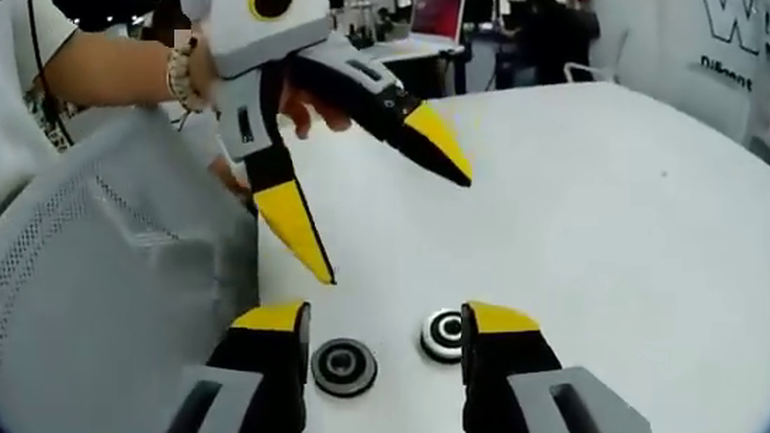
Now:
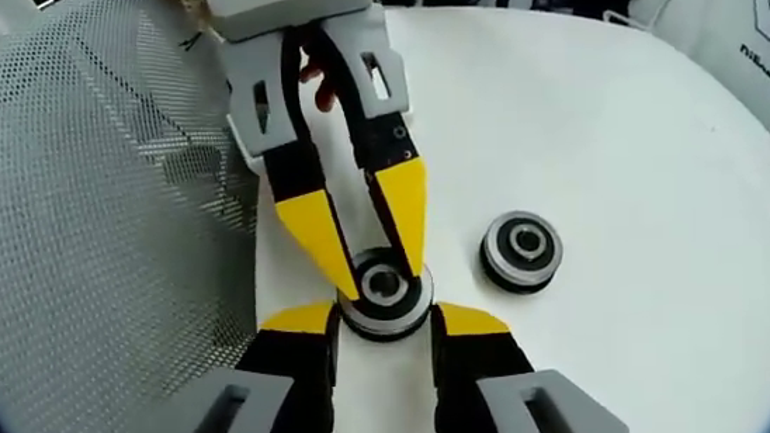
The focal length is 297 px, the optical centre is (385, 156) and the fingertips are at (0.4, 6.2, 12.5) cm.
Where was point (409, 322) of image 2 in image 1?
[361, 385]
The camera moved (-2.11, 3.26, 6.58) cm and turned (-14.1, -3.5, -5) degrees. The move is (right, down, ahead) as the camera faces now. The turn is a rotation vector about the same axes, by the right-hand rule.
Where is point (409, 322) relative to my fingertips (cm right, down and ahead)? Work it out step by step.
In image 1: (361, 385)
Lens distortion: too large to triangulate
Depth ≈ 10.8 cm
Right of the camera ≈ 1.0 cm
Down from the camera ≈ 6.8 cm
From the fingertips = (right, down, depth) - fingertips = (1.0, 6.8, 10.8) - (0.4, 6.2, 12.5) = (0.6, 0.6, -1.7) cm
Between the fingers? yes
